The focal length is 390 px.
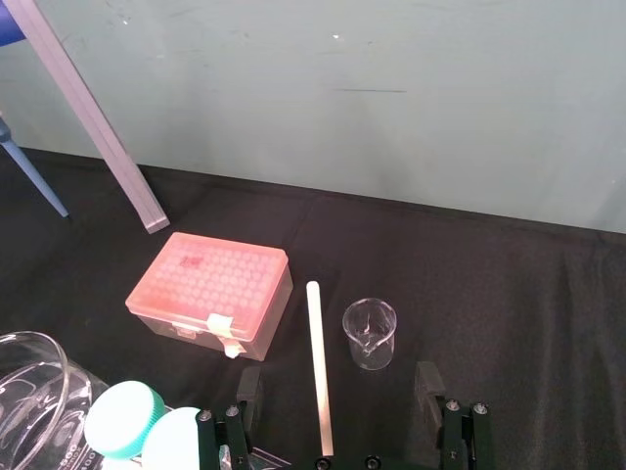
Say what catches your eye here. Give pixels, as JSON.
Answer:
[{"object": "thermometer", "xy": [318, 381]}]

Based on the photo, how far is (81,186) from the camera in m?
0.532

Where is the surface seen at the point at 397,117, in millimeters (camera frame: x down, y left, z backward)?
(-214, -139, -664)

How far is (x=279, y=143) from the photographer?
0.802 metres

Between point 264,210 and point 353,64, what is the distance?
0.324 meters

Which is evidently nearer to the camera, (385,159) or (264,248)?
(264,248)

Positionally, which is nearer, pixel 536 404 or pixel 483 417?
pixel 483 417

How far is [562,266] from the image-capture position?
1.143 ft

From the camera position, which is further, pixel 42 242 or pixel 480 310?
pixel 42 242

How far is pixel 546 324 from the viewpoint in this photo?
12.45 inches

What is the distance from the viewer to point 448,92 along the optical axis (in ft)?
1.974

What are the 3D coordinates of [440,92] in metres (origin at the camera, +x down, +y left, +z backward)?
(-0.235, -0.196, -0.606)

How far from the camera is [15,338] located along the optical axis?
0.227m

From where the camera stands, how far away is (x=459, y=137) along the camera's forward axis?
0.654 m

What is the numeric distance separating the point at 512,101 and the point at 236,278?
1.665 feet

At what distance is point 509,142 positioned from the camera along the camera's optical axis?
0.630 m

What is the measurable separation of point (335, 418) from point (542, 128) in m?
0.550

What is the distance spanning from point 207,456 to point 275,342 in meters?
0.204
